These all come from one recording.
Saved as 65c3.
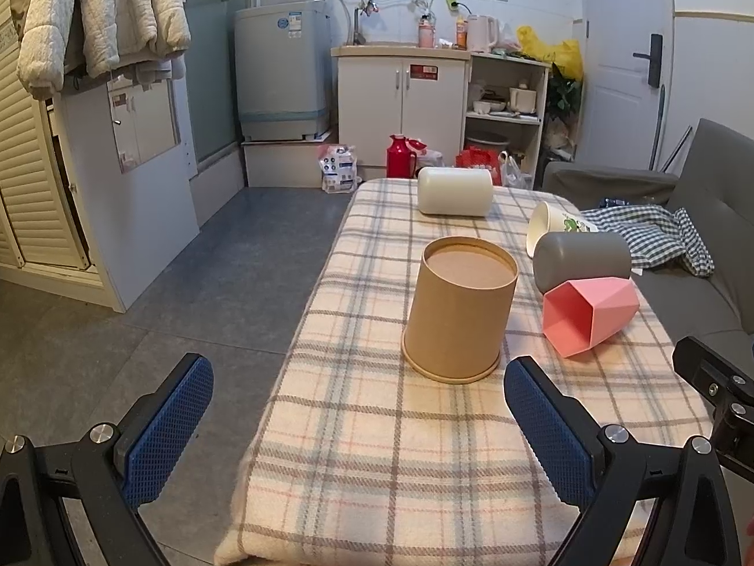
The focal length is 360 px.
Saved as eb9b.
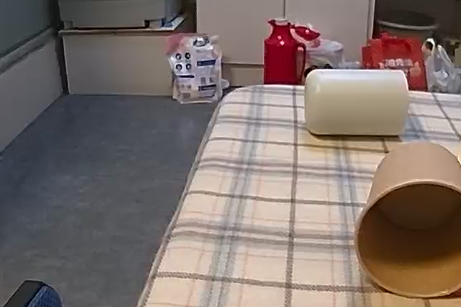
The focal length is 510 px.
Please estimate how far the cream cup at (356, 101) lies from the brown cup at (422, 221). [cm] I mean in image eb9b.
18.1
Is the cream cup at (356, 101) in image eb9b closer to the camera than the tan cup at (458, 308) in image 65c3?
No
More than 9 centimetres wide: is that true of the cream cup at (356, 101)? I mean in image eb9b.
No
